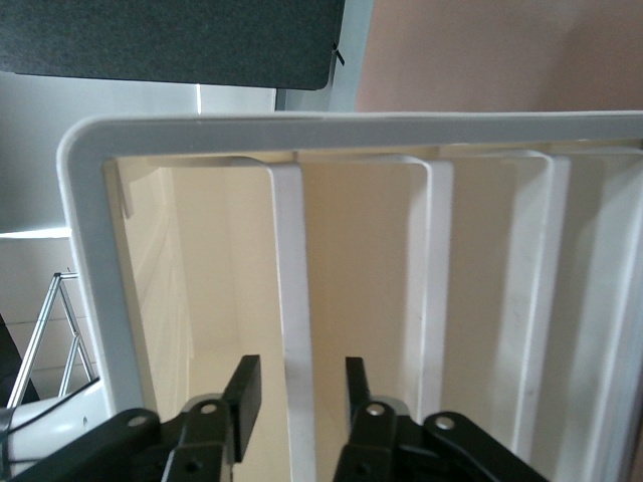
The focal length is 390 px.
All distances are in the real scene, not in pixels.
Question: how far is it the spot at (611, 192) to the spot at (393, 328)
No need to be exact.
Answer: 15 cm

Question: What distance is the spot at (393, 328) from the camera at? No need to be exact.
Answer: 21 cm

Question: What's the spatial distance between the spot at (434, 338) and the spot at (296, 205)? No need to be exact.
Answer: 10 cm

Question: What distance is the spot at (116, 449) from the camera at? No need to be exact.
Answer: 10 cm

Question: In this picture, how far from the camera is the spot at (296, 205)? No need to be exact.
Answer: 14 cm

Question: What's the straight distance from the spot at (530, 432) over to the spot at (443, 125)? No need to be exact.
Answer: 19 cm

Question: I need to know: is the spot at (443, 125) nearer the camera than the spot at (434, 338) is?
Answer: Yes

